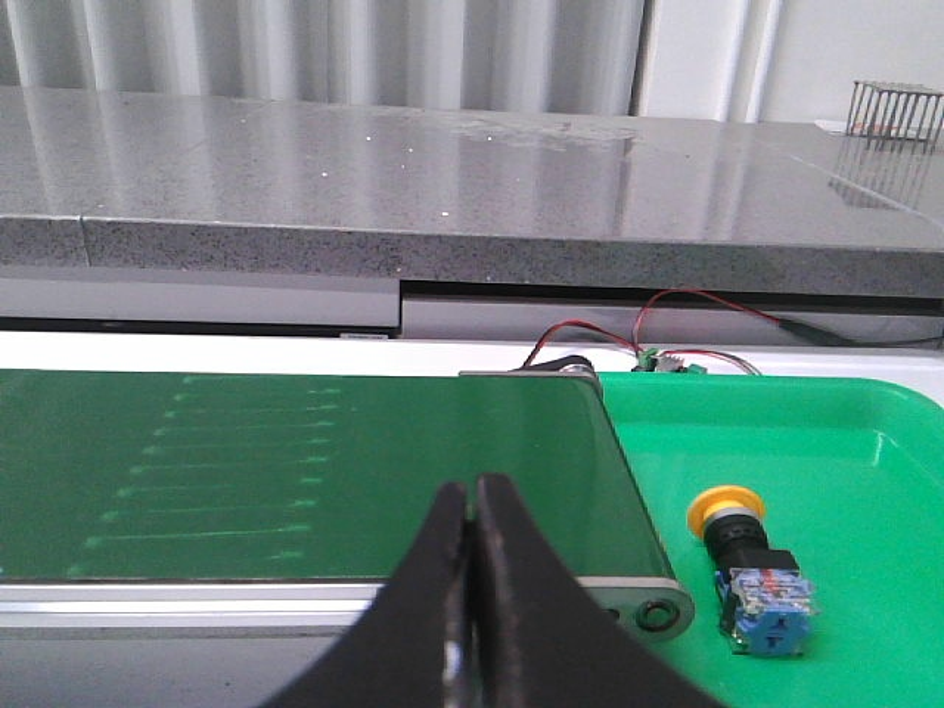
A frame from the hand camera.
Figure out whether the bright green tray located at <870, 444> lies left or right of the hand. right
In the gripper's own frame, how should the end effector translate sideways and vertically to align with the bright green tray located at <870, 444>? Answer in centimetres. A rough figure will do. right: 25; down: 16
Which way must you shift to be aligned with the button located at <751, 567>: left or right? right
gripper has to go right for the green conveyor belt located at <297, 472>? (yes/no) no
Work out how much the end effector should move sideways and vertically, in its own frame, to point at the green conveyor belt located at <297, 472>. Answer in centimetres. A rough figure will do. left: 8; down: 10
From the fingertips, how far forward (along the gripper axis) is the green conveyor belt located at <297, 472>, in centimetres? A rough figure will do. 18
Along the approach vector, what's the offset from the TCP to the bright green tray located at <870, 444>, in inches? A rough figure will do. 13
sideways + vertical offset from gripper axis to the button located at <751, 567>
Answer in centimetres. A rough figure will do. right: 12; down: 14
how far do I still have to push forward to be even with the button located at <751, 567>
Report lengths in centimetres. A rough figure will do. 17
